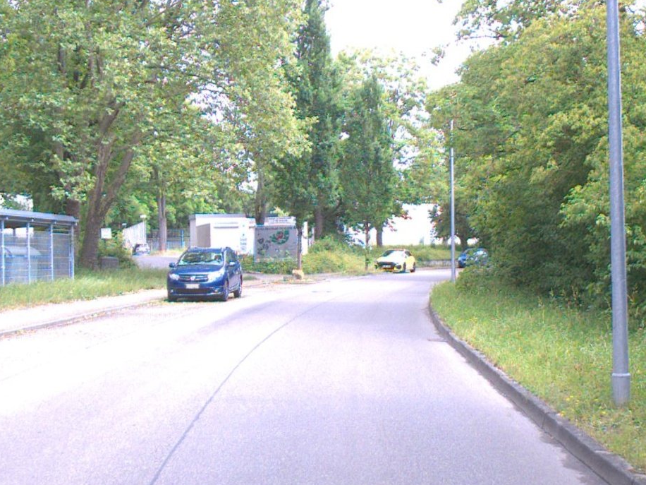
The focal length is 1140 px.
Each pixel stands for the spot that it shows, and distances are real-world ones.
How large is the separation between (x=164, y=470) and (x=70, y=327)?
15.3m

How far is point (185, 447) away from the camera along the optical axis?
9.01 m

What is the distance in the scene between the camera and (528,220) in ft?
97.2

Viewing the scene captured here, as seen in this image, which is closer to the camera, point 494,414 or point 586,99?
point 494,414

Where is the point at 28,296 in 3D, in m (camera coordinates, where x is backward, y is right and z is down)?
(-30.29, -7.83, 1.37)

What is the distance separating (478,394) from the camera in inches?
498

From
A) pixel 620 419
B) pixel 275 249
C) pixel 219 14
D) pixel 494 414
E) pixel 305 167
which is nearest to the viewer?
pixel 620 419

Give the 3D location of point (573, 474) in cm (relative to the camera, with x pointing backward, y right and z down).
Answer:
(-814, 179, 158)

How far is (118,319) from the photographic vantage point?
25.4 m

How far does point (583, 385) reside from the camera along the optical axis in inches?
452

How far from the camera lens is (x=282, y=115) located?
43070 millimetres

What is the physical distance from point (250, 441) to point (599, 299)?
13.0 metres

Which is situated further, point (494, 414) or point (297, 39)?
point (297, 39)

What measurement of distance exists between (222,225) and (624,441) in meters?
69.2

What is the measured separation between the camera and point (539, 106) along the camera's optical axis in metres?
22.0

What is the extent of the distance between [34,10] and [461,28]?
57.7 ft

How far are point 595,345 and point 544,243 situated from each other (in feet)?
53.2

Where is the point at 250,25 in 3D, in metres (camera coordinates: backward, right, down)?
(-41.62, -2.64, -7.54)

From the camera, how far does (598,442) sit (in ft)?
28.6

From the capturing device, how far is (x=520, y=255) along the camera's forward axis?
33.7 m

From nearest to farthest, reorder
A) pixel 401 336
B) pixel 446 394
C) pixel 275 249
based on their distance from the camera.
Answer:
pixel 446 394
pixel 401 336
pixel 275 249

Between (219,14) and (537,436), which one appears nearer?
(537,436)

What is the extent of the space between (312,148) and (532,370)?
38728 mm
